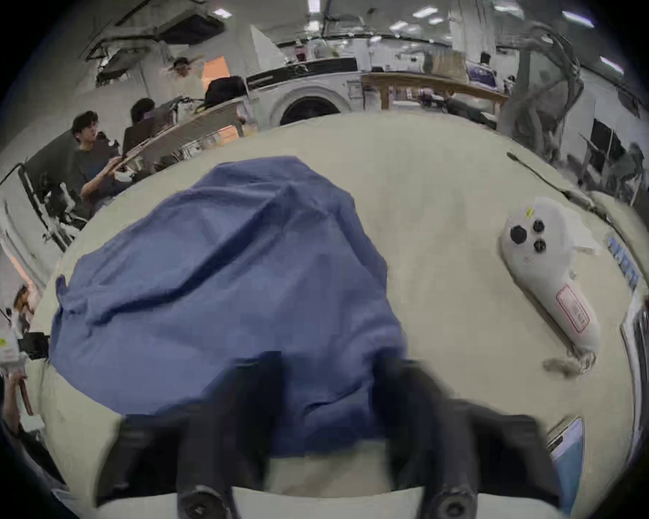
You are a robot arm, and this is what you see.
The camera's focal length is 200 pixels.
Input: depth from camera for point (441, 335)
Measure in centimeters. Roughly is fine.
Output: 10
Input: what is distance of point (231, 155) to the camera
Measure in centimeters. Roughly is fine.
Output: 42
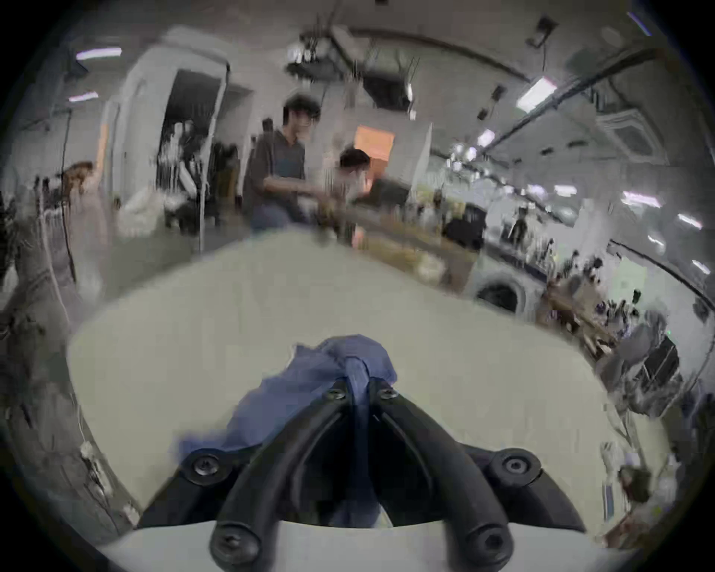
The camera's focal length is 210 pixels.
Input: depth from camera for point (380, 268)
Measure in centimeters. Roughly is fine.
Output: 94
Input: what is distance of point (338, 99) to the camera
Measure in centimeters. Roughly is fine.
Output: 415
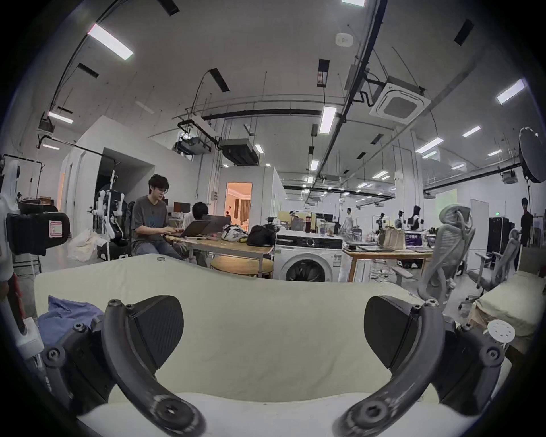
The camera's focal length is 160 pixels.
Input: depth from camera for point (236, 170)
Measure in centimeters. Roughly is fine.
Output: 642
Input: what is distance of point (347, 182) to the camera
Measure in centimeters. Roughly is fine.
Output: 822
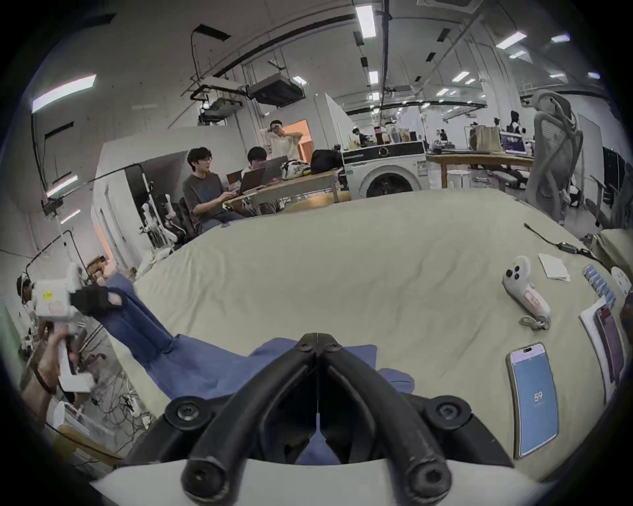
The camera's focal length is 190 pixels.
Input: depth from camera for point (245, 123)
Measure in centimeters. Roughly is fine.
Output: 491
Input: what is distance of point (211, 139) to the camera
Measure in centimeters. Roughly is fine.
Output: 436
